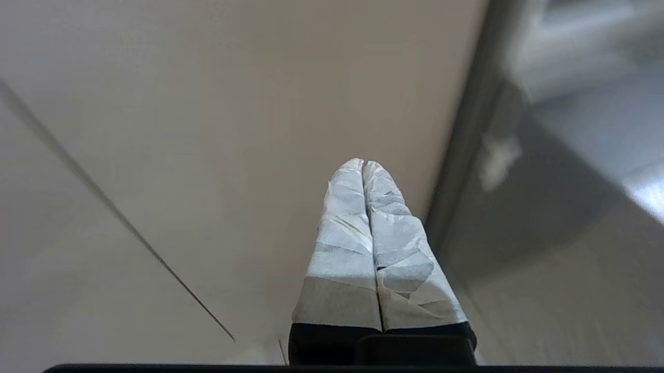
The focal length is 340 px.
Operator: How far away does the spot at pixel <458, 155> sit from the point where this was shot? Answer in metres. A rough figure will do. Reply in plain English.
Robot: Along the camera's viewing axis, the spot at pixel <458, 155> is 0.64 m out.
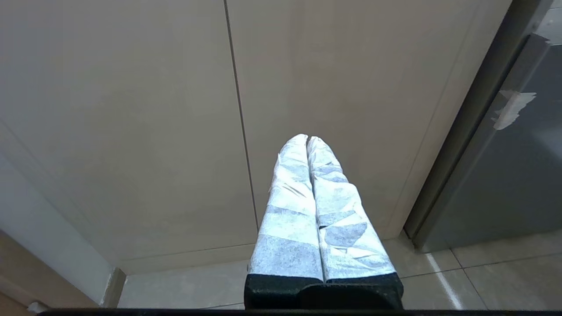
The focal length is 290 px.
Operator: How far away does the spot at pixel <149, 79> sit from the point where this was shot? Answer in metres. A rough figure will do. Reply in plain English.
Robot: Along the camera's viewing axis, the spot at pixel <149, 79> is 0.62 m out.
